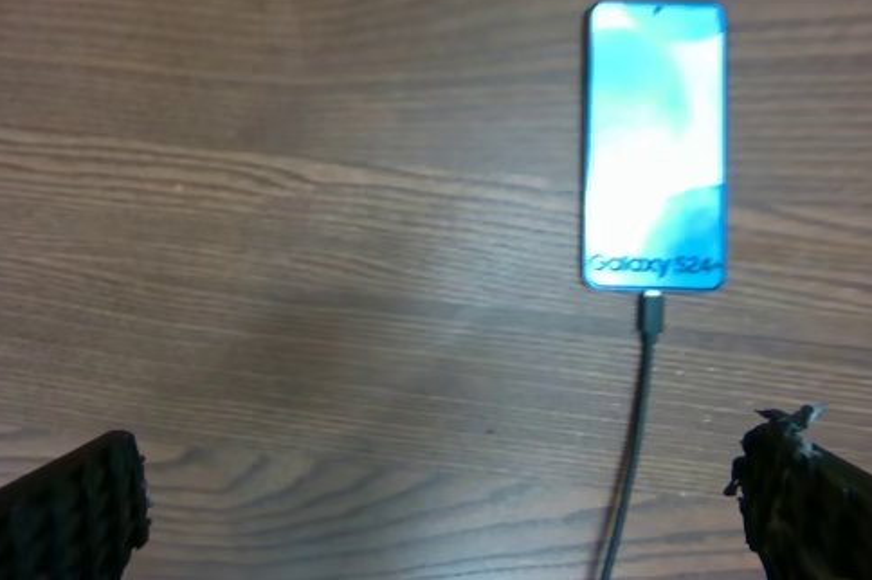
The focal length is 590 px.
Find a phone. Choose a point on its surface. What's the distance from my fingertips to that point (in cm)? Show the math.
Where the fingertips would meet: pixel (420, 464), depth: about 9.5 cm
Phone: pixel (654, 236), depth: about 31.1 cm
Ahead = object depth - fingertip depth = 31.1 - 9.5 = 21.6 cm
Right of the fingertips: about 12.2 cm
Down from the fingertips: about -4.5 cm
Total distance = sqrt(ahead^2 + right^2 + down^2) = sqrt(21.6^2 + 12.2^2 + (-4.5)^2) = 25.2 cm
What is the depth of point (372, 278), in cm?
31.9
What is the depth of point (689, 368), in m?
0.32
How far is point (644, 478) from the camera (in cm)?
31.3
